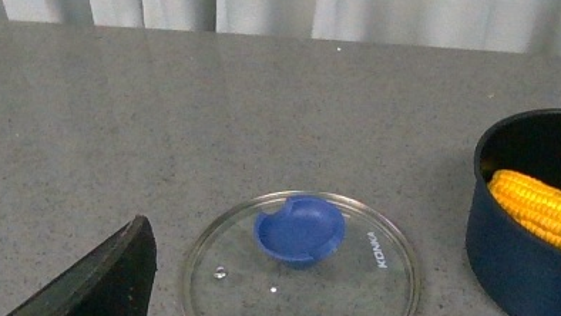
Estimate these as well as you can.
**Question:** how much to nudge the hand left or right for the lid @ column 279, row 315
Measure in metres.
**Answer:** 0.039 meters to the left

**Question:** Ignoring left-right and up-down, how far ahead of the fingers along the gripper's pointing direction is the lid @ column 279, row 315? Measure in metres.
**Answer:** Approximately 0.186 meters

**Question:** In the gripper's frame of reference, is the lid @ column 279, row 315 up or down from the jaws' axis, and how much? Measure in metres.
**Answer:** 0.233 meters down

